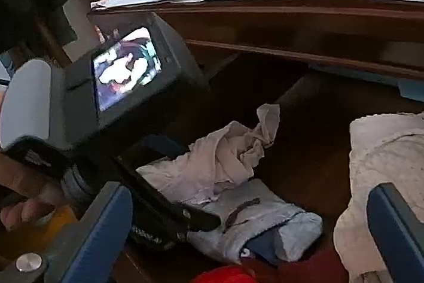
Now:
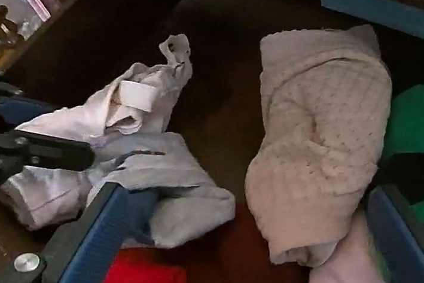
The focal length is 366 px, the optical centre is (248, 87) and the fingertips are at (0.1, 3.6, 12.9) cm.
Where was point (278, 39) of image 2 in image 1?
[363, 122]
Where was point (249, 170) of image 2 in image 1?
[337, 222]
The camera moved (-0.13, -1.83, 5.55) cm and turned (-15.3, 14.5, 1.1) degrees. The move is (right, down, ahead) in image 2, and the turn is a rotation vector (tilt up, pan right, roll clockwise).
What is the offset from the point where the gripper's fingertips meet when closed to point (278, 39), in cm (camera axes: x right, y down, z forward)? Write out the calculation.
Match in image 1: (363, 122)
Lens distortion: too large to triangulate
Depth ≈ 22.0 cm
Right of the camera = (x − centre x) × depth ÷ focal length = (278 − 248) × 22.0 ÷ 366 = 1.8 cm
Down from the camera = (y − centre y) × depth ÷ focal length = (39 − 87) × 22.0 ÷ 366 = -2.9 cm
Offset = (right, down, depth) − fingertips = (1.8, -2.9, 22.0) − (0.1, 3.6, 12.9) = (1.7, -6.5, 9.1) cm
Between the fingers? no
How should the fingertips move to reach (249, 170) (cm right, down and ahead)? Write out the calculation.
Match in image 1: (337, 222)
Lens distortion: too large to triangulate
Depth ≈ 18.8 cm
Right of the camera = (x − centre x) × depth ÷ focal length = (249 − 248) × 18.8 ÷ 366 = 0.1 cm
Down from the camera = (y − centre y) × depth ÷ focal length = (170 − 87) × 18.8 ÷ 366 = 4.3 cm
Offset = (right, down, depth) − fingertips = (0.1, 4.3, 18.8) − (0.1, 3.6, 12.9) = (0.0, 0.7, 5.9) cm
Between the fingers? no
